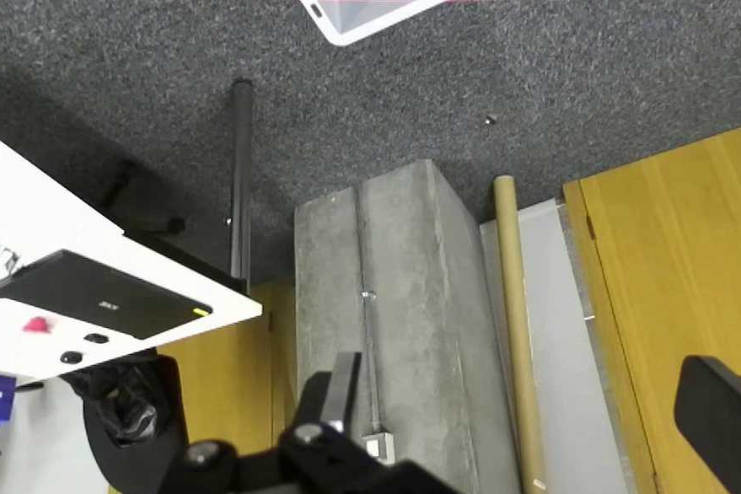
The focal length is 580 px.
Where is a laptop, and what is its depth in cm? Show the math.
Position in the image: (70, 285)
Endpoints: (18, 269), (191, 320)
Apparent size = sqrt((191 - 18)**2 + (320 - 269)**2) = 180 px
True size ~ 36.6 cm
Distance = focal length * true size / apparent size = 580 * 36.6 / 180 = 117.9 cm
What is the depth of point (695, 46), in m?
1.714
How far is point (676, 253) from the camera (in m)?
2.049
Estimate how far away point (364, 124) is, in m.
1.884
